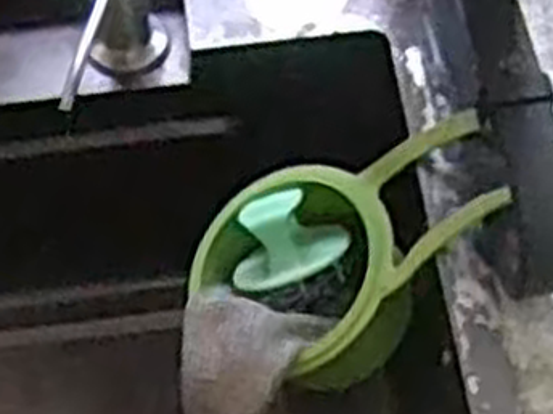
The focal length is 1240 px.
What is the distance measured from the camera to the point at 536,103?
0.501 m

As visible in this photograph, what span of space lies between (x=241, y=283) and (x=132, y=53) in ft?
0.441

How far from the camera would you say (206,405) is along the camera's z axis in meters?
0.586

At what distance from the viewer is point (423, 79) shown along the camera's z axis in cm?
61.7

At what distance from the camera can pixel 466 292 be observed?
540 millimetres

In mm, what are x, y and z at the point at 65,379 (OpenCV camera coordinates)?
(-127, 105, 757)

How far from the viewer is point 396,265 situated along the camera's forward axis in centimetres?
57.7

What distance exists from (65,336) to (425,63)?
0.295m

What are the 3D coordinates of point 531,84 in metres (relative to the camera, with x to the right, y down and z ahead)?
(0.105, -0.051, 0.505)

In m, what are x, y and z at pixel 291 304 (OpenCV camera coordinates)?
(0.008, 0.048, 0.611)

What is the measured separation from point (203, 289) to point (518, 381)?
0.181m

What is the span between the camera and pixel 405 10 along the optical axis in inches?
25.51

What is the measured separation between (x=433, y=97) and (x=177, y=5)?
0.491 feet

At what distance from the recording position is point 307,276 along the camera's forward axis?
61.0 centimetres

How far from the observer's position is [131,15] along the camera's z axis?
651 millimetres

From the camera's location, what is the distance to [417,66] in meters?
0.619
